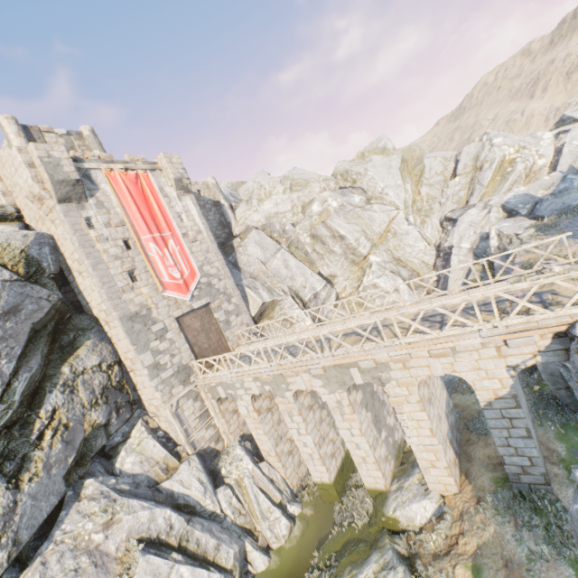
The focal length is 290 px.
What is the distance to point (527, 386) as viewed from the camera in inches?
576

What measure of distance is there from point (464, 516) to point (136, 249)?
19.9 meters

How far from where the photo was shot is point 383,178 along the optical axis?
28906 millimetres

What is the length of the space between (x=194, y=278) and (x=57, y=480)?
12034mm

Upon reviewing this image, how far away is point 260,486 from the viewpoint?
15906 mm

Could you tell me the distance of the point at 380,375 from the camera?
11477 mm

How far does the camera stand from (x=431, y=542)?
34.5 ft

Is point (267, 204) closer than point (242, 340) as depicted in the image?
No

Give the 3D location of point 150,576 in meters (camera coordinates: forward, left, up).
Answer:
(11.16, 5.35, -11.10)

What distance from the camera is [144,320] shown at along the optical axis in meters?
16.4

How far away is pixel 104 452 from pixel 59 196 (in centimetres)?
1328

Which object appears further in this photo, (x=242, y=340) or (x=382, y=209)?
(x=382, y=209)

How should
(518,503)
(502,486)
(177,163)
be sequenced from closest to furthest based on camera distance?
(518,503) < (502,486) < (177,163)

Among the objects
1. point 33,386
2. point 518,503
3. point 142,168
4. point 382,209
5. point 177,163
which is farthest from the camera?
point 382,209

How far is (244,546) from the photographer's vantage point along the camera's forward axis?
13.9m

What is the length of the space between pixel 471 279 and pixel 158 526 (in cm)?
2293

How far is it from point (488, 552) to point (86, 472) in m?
16.0

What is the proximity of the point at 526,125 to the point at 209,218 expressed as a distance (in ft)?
301

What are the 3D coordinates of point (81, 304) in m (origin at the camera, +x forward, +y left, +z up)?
(16.83, 12.07, -0.92)

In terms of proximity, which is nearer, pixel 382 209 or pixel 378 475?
pixel 378 475

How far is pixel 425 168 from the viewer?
2933 centimetres

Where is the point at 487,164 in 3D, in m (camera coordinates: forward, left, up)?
(24.48, -16.79, 10.52)

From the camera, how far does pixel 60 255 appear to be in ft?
53.1
